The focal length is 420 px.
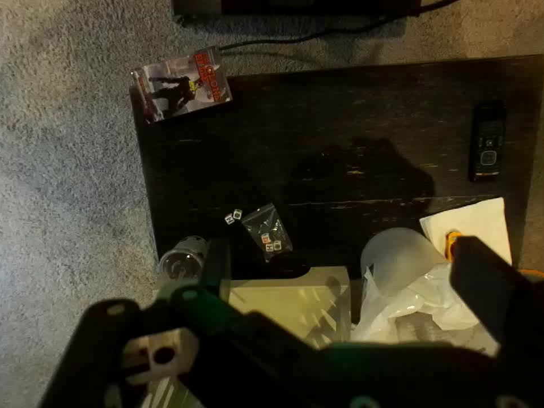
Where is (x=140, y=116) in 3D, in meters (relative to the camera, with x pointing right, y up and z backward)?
(-0.273, 0.181, -0.857)

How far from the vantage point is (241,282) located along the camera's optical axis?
36.75 inches

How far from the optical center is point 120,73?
123.5 cm

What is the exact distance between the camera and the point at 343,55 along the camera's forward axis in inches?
46.19

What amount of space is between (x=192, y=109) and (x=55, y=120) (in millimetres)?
714

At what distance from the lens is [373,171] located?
0.86 meters

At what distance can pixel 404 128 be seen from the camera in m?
0.83

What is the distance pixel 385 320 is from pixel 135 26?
1.06 metres

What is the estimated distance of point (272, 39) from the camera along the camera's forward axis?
3.863 ft

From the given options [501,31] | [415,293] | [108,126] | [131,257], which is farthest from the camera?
[131,257]

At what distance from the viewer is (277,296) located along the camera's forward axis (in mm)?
878

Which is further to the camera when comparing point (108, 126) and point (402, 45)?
point (108, 126)

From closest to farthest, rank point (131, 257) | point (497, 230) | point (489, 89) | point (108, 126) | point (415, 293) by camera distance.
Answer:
point (415, 293)
point (489, 89)
point (497, 230)
point (108, 126)
point (131, 257)

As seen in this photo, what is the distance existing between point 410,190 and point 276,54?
57.9 centimetres

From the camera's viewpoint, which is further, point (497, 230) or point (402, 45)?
point (402, 45)

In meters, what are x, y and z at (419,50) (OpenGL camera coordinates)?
(0.403, 0.422, -1.152)

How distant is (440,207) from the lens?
878 mm

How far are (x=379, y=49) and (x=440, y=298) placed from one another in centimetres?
80.6

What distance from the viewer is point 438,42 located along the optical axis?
1142mm

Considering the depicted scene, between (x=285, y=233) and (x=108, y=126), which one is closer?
(x=285, y=233)

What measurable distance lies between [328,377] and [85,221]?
1.46 m

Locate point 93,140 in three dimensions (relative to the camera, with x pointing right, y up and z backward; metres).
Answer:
(-0.565, 0.199, -1.304)

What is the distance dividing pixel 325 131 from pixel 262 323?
776mm
